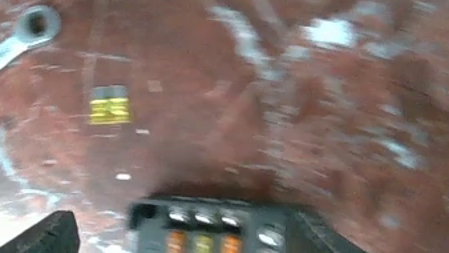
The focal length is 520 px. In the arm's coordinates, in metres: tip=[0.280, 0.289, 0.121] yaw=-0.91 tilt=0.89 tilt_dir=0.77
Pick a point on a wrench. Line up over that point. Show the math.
Wrench: pixel (39, 27)
Spot straight below the gripper: (200, 198)
Error right in the picture ≈ -0.085 m
Error up in the picture ≈ 0.086 m
Picture right, in the arm's axes = (cos(yaw), sin(yaw)) = (cos(-0.91), sin(-0.91)) = (0.614, -0.790)
Picture up, in the arm's axes = (-sin(yaw), cos(yaw)) = (0.790, 0.614)
Move = error right * picture right + error up * picture up = -0.085 * (0.614, -0.790) + 0.086 * (0.790, 0.614) = (0.016, 0.120) m
Goal = tip + move = (0.280, 0.289) + (0.016, 0.120) = (0.296, 0.409) m
Length of the move = sqrt(0.016^2 + 0.120^2) = 0.121 m
Lined up to begin with (within 0.02 m)? 0.121 >= 0.02, so no
